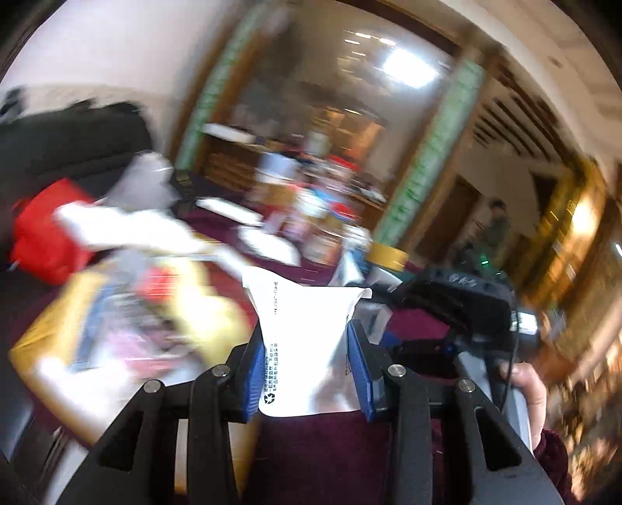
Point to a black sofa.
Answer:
(70, 144)

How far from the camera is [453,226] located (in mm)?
4321

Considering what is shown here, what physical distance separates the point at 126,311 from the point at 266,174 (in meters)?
0.457

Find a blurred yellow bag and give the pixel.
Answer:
[58, 334]

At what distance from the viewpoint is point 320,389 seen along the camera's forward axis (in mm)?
110

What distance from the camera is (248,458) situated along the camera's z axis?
0.138m

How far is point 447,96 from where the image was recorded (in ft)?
3.607

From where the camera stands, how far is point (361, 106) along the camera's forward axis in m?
1.265

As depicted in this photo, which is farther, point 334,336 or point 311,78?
point 311,78

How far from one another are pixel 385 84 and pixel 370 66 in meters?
0.163

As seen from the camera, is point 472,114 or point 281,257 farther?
point 472,114

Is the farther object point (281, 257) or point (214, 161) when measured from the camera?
point (214, 161)

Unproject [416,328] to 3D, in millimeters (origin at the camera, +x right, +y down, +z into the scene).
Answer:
(236, 144, 475)

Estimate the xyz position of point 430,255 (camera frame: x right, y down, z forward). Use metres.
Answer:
(2.531, -0.140, 4.548)

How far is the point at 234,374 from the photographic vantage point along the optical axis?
0.247 feet

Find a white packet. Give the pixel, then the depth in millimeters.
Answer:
[307, 350], 118 millimeters

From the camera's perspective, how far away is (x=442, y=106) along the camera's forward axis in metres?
1.139

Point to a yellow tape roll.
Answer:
(389, 256)

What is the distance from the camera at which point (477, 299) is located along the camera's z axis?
0.146m

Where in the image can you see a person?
(496, 229)

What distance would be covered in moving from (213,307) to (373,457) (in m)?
0.223

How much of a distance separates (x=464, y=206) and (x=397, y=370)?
5373 mm
